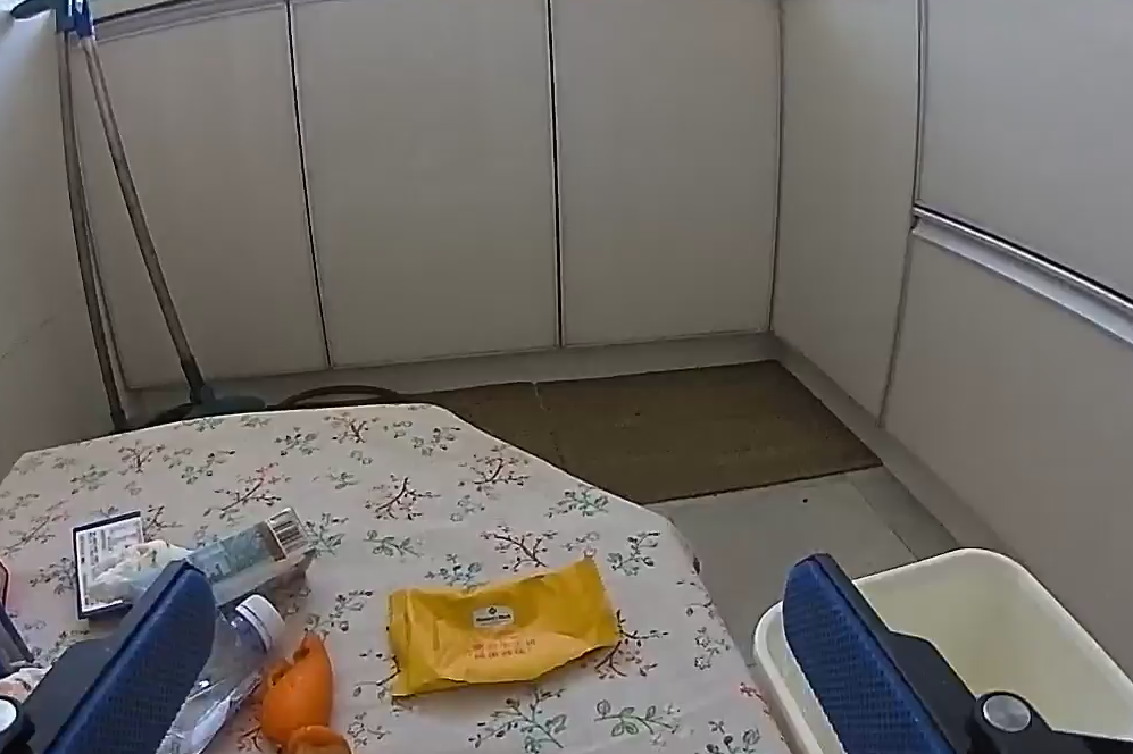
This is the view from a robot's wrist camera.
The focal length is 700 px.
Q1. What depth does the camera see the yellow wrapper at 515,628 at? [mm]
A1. 395 mm

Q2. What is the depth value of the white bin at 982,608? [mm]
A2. 405 mm

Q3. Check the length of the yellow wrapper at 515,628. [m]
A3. 0.131 m

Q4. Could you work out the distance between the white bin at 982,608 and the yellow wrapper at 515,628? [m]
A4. 0.346 m

